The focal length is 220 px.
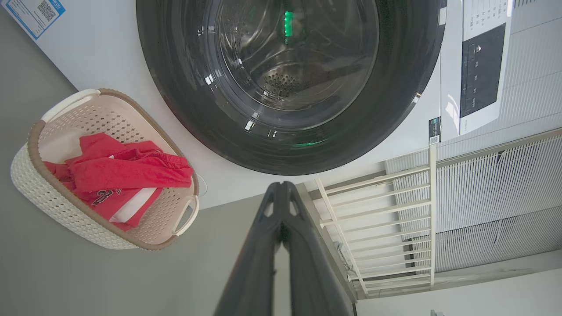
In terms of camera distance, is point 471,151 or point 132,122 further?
point 471,151

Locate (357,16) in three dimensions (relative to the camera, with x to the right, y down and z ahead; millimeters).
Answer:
(125, -251, 347)

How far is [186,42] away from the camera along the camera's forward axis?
14.58 inches

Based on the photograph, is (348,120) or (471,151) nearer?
(348,120)

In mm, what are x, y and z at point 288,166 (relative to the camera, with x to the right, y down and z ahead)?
(14, -3, 487)

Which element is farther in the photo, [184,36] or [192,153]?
[192,153]

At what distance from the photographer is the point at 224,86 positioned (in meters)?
0.429

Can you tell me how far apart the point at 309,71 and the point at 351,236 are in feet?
5.646

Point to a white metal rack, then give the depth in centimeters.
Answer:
[377, 210], 165.5 centimeters

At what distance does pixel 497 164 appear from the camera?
1.369 meters

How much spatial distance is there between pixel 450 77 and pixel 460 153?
131.9cm

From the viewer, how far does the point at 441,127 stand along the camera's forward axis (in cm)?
40.4

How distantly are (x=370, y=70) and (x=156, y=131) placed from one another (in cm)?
46.1

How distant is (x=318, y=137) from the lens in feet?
1.562

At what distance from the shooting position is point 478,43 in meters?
0.333

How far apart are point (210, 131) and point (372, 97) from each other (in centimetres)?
33.0

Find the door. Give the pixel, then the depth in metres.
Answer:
(404,88), 0.360 metres

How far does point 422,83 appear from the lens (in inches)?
13.20

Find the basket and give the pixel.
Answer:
(52, 198)

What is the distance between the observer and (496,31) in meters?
0.323
